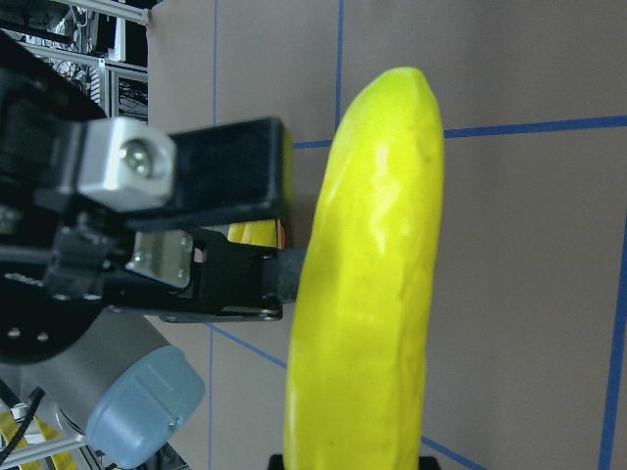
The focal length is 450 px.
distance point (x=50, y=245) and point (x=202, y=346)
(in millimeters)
~1016 mm

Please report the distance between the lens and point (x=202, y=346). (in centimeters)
~108.9 cm

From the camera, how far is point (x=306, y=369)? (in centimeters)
~13.0 cm

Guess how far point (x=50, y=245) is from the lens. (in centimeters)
~12.8 cm

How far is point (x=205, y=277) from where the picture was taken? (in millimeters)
~184 mm

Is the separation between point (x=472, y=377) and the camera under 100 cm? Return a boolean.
True

